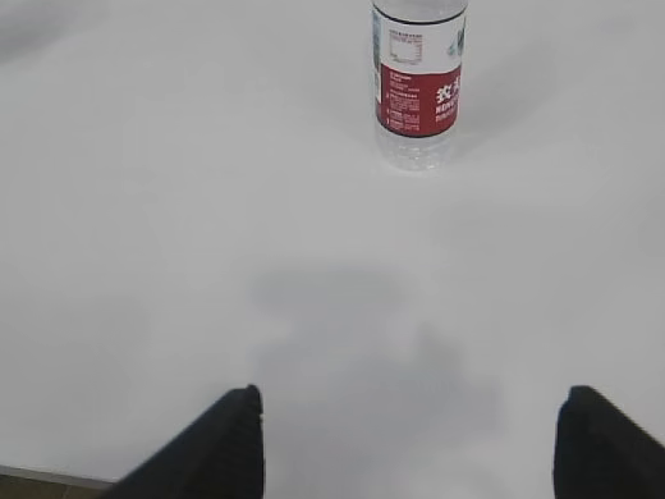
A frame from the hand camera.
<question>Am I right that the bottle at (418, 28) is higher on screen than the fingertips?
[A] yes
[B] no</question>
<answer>A</answer>
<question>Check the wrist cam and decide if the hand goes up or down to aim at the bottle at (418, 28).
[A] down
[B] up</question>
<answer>B</answer>
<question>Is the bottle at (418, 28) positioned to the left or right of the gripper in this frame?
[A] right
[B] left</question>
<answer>A</answer>
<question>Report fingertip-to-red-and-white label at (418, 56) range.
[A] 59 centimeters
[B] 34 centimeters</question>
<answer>B</answer>
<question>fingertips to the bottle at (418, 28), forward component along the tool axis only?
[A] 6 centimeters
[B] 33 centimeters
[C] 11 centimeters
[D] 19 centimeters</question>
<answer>B</answer>
